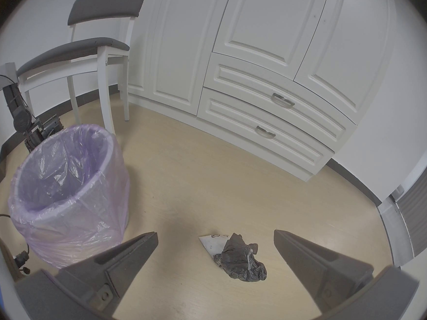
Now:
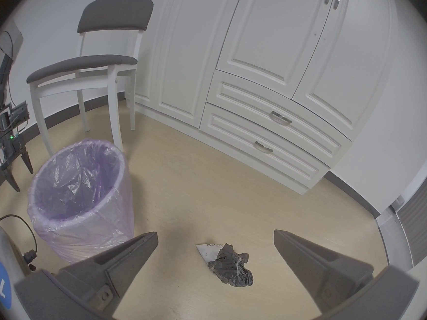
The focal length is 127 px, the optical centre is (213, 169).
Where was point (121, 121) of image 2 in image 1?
[115, 113]
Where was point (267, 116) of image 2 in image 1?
[268, 99]
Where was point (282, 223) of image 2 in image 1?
[288, 210]
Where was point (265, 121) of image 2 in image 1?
[267, 104]
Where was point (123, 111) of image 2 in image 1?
[117, 103]
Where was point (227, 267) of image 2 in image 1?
[236, 260]
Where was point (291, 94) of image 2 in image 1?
[293, 76]
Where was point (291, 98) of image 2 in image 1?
[293, 79]
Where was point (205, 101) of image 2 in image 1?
[202, 85]
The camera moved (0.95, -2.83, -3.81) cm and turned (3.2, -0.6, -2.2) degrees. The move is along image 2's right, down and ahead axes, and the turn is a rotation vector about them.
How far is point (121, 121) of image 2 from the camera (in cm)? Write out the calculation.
In image 1: (115, 113)
Lens distortion: too large to triangulate
Depth ≈ 77.0 cm
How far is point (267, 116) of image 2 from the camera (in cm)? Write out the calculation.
In image 1: (268, 99)
Lens distortion: too large to triangulate
Depth ≈ 56.7 cm
